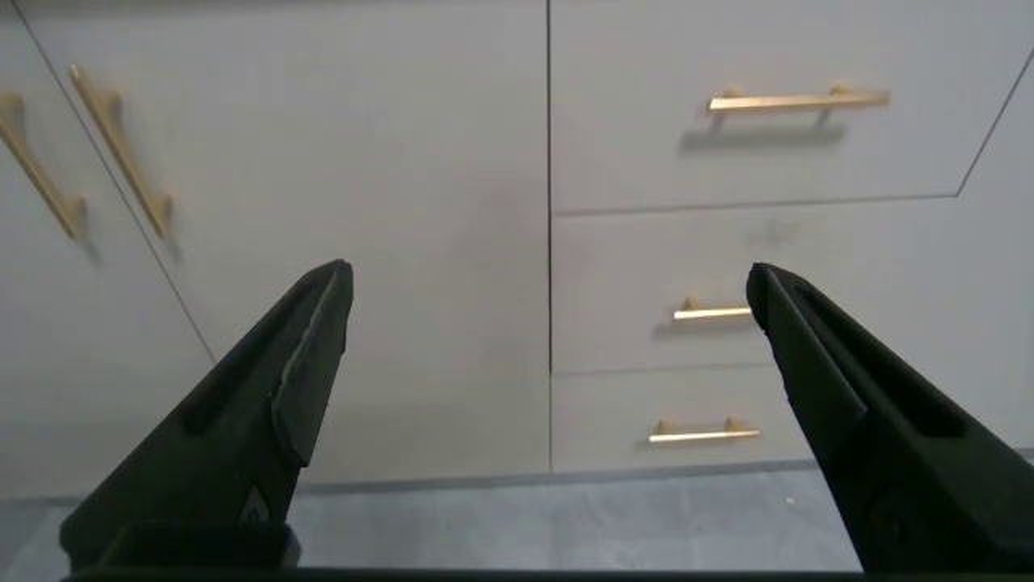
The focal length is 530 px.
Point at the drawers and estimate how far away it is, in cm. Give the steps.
Position in the image: (776, 193)
Opposite edges: (553, 106), (1000, 106)
Apparent size = 1000 - 553 = 447 px
Real size ≈ 38.0 cm
Distance from the camera = focal length × real size / apparent size = 530 × 38.0 / 447 = 45.1 cm
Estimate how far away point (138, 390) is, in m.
0.636
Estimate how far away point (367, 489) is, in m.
0.828
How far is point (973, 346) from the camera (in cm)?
62.5
